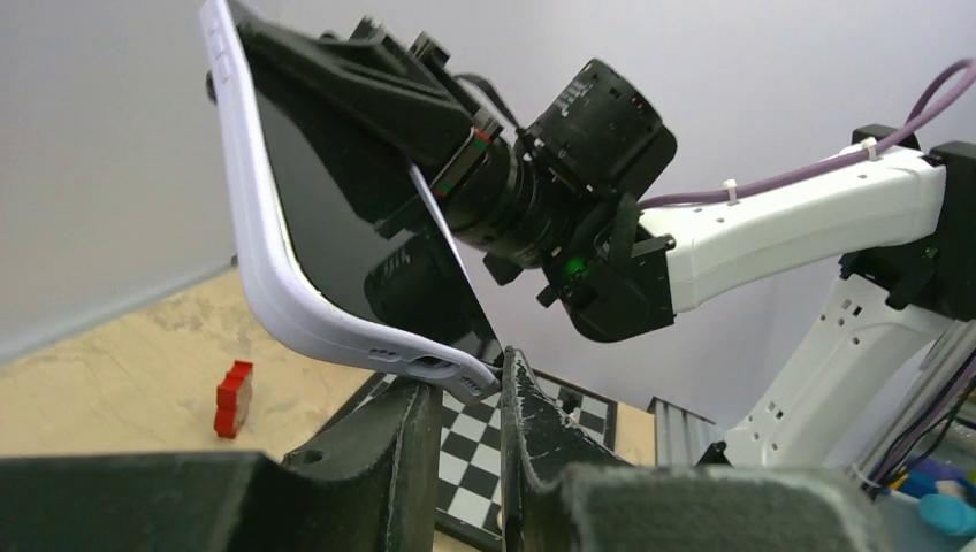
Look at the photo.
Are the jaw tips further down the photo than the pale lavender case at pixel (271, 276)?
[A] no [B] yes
B
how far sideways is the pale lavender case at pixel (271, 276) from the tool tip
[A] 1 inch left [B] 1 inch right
A
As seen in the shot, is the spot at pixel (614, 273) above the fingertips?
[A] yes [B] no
A
